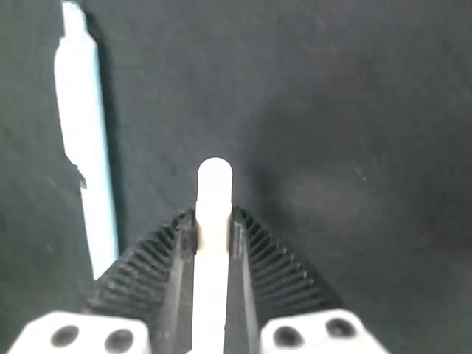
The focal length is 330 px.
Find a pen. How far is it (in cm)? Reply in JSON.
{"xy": [85, 148], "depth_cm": 13.9}
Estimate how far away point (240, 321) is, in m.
0.184
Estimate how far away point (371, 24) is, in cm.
11.7
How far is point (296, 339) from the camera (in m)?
0.074
